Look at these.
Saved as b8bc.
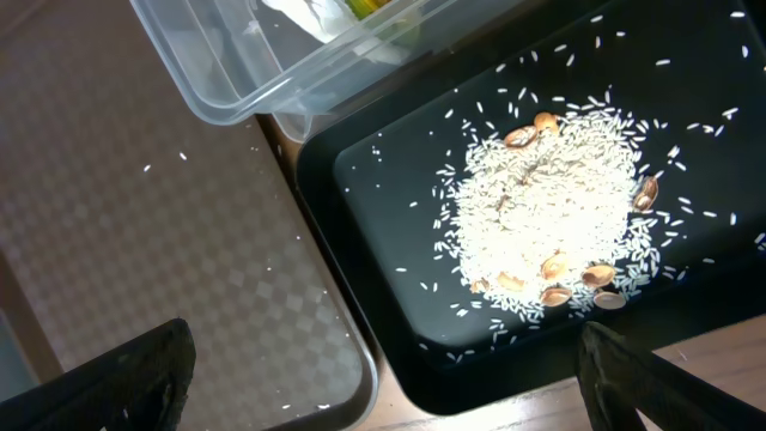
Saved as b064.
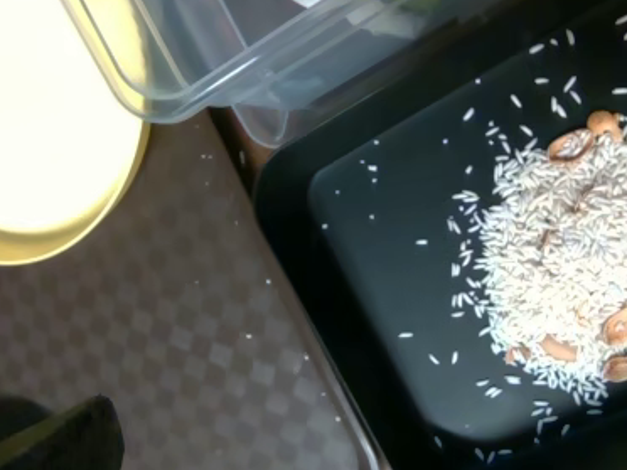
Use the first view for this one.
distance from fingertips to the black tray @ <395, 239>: 0.169 m.
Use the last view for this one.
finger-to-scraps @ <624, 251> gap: 0.182 m.
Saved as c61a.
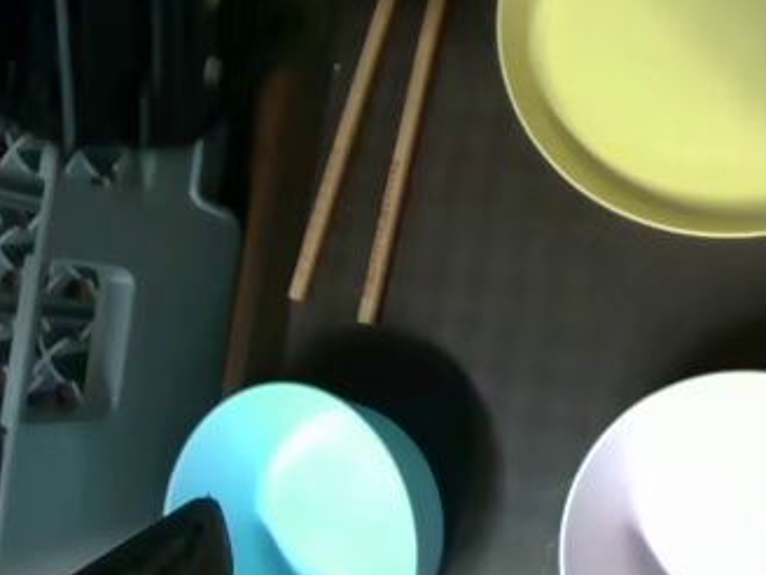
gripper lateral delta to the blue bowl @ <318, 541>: Left by 0.079 m.
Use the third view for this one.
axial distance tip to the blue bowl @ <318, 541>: 0.184 m.
